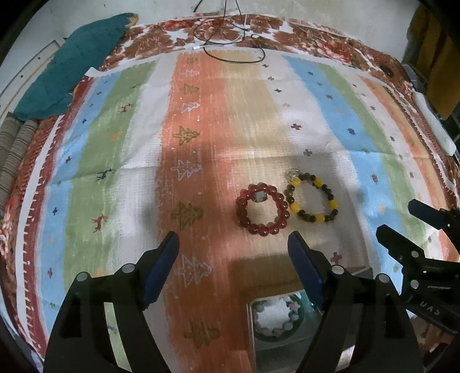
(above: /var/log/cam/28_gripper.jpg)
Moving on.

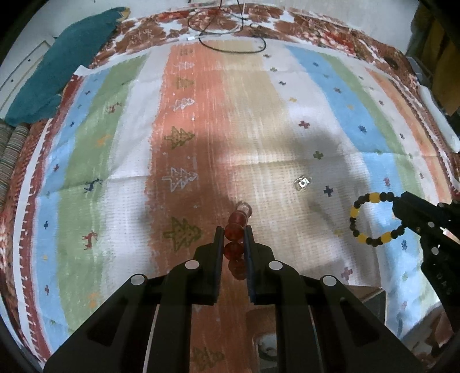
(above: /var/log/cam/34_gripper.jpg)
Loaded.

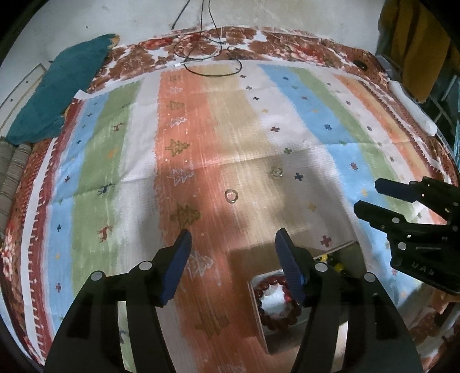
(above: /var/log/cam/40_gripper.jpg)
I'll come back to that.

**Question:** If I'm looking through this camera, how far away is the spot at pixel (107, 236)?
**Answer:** 21.2 centimetres.

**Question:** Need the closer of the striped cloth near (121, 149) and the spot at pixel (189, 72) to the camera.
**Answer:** The striped cloth near (121, 149).

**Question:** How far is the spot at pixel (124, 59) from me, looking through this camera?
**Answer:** 48.1 centimetres.

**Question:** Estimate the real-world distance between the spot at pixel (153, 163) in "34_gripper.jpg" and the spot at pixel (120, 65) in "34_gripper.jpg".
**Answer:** 38.0 centimetres.

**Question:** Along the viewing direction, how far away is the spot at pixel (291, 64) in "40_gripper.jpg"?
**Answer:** 52.5 centimetres.

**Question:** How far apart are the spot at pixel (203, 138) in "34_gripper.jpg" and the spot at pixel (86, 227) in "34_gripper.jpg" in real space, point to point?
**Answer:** 20.9 centimetres.

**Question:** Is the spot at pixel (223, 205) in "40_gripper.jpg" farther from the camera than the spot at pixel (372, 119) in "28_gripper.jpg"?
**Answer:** No.

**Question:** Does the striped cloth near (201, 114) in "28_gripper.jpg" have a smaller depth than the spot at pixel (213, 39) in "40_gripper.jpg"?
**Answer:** Yes.

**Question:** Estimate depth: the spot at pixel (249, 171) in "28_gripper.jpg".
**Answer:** 24.7 centimetres.

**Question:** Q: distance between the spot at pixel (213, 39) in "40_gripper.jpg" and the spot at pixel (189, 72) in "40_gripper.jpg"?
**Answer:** 32.3 centimetres.

